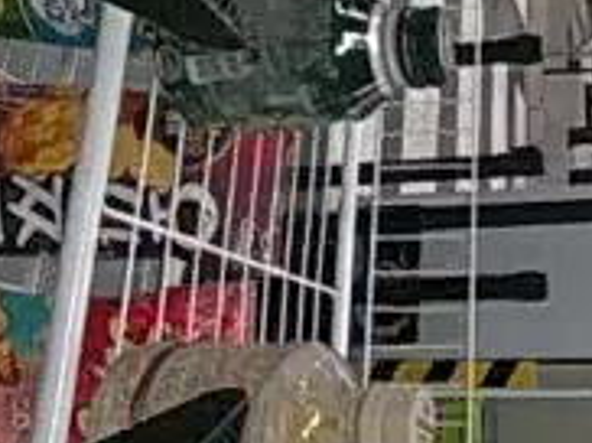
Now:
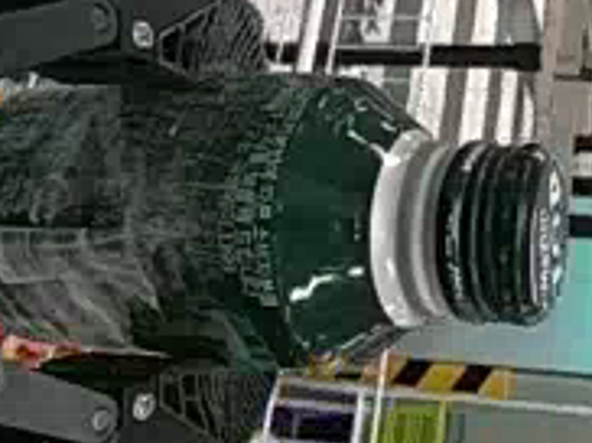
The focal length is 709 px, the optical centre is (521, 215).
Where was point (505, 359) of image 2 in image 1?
[533, 352]
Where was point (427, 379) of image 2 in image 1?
[456, 376]
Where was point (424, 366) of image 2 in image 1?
[451, 365]
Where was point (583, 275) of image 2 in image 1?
out of view
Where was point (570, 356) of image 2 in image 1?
out of view
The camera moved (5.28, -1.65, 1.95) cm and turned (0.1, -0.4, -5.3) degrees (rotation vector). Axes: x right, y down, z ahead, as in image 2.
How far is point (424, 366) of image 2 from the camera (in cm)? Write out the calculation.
In image 1: (451, 365)
Lens distortion: small
Corrected for the turn = (451, 365) rotated by (-0.1, 0.4, 5.3) degrees = (442, 359)
Parallax in x = 442 − 424 = 18 px
Pixels from centre = 442 − 521 = -79 px
Depth = (focal length × move right − pixels from centre × move ahead) / parallax = (709 × 5.28 − (-79) × 1.95) / 18 = (3743.52 − (-154.05)) / 18 = 3897.57 / 18 = 216.5 cm
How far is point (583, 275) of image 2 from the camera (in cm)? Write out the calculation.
In image 1: out of view, so can't triangulate
Estimated depth ≈ 217.3 cm
